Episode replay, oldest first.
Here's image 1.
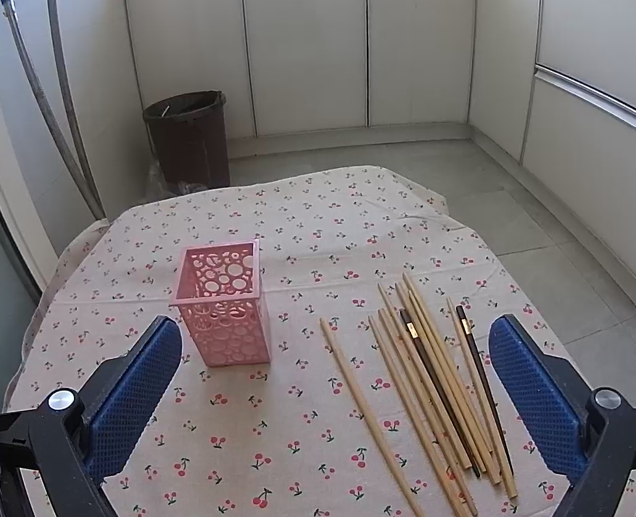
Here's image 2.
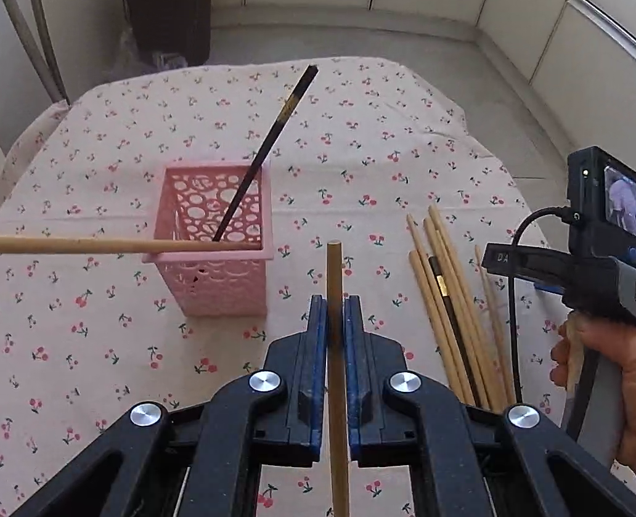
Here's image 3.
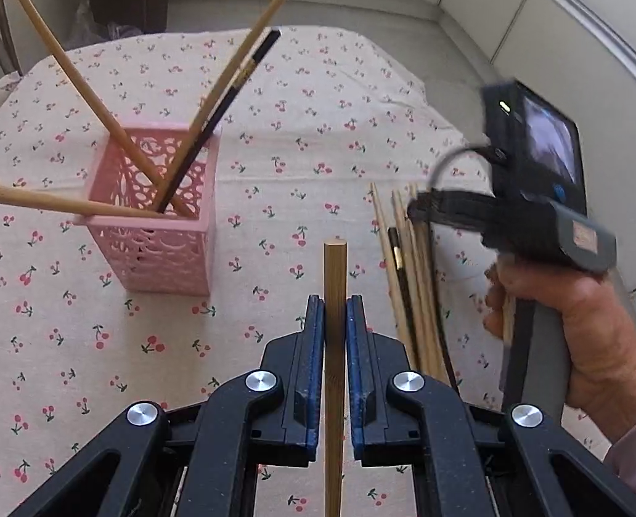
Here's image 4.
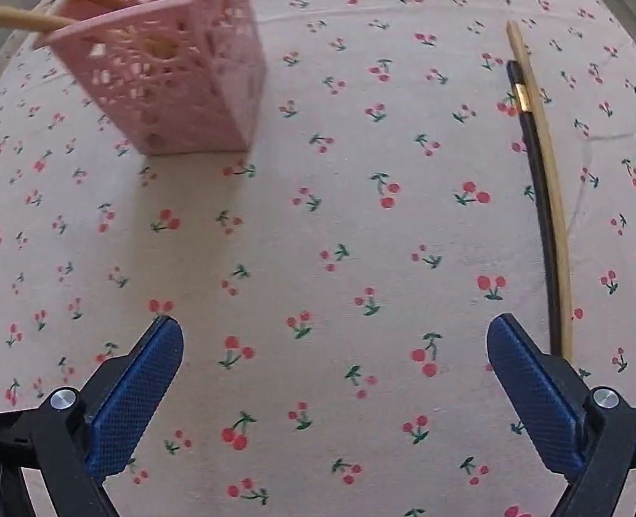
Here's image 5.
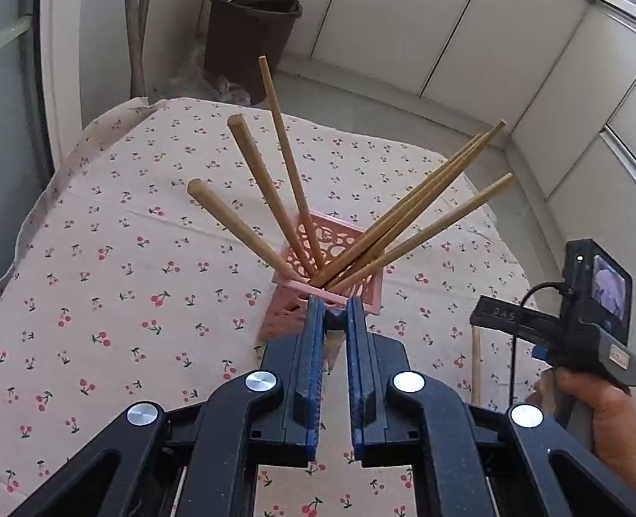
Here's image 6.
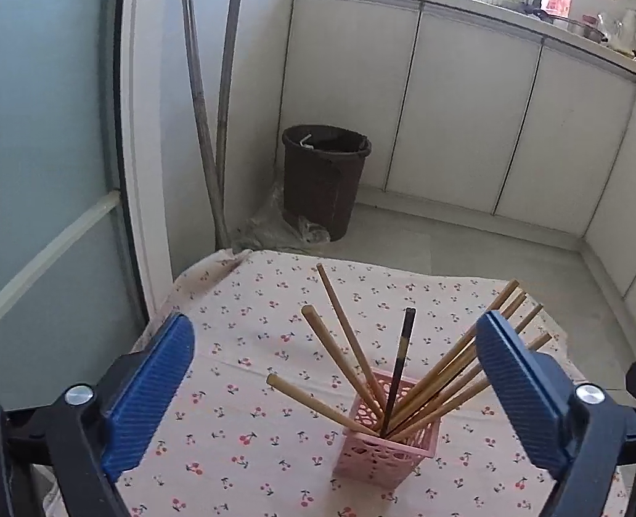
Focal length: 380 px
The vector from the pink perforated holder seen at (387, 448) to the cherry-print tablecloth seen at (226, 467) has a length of 6.5 inches.
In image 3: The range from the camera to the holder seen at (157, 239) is 7.7 inches.
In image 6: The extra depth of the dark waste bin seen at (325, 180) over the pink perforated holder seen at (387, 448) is 28.9 inches.
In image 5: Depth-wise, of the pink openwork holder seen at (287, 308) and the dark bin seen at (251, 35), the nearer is the pink openwork holder.
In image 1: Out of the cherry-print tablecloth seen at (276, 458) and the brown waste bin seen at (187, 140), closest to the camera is the cherry-print tablecloth.
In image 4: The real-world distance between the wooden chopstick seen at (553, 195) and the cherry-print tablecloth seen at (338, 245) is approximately 4.3 inches.
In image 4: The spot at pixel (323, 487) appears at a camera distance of 5.6 inches.
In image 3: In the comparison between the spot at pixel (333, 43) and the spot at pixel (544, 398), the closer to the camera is the spot at pixel (544, 398).
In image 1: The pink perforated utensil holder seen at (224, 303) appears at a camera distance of 12.1 inches.
